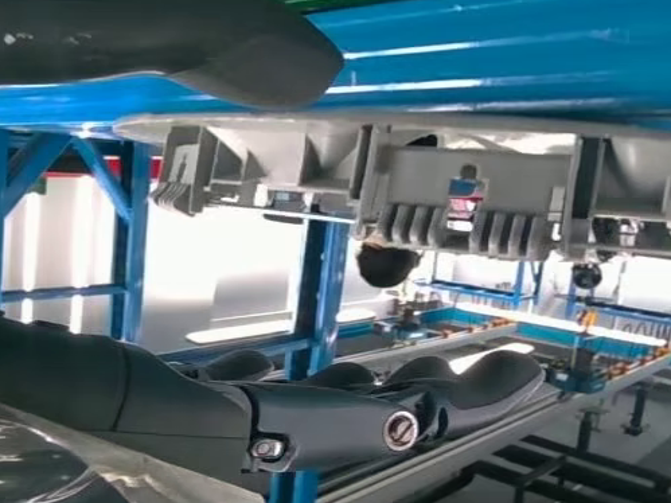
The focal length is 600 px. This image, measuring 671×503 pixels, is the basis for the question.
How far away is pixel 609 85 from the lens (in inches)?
7.38

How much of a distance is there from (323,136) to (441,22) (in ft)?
0.193

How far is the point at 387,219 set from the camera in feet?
0.663

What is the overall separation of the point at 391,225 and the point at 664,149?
0.089 meters

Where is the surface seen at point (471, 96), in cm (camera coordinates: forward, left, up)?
(20.7, -4.7, 5.4)

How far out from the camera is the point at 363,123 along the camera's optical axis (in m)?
0.204

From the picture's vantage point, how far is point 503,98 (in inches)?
7.99

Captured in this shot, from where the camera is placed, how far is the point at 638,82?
18.4 cm

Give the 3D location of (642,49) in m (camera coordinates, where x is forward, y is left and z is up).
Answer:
(0.182, -0.094, 0.062)

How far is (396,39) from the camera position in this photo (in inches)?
8.67

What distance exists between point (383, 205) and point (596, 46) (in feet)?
0.276

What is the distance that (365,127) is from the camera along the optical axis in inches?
8.06

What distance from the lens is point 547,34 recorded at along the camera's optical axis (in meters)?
0.195

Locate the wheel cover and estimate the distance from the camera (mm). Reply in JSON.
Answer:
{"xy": [523, 187], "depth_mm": 191}
